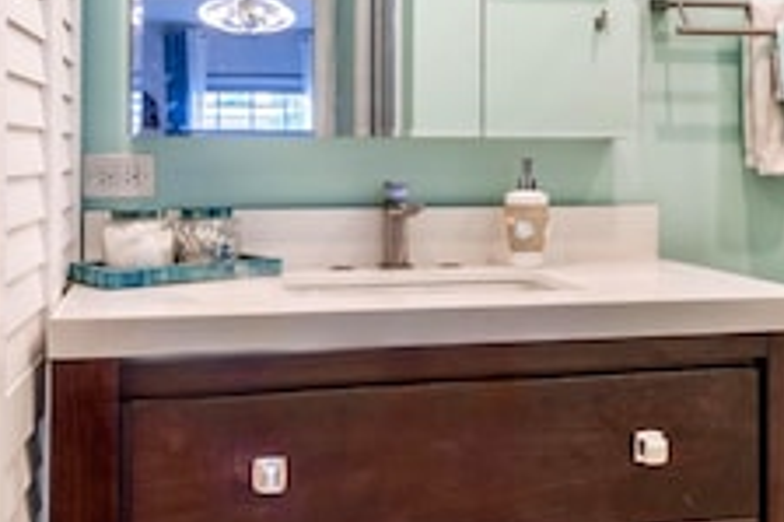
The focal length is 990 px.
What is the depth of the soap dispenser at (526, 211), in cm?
185.7
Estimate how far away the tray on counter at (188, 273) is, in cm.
158.7
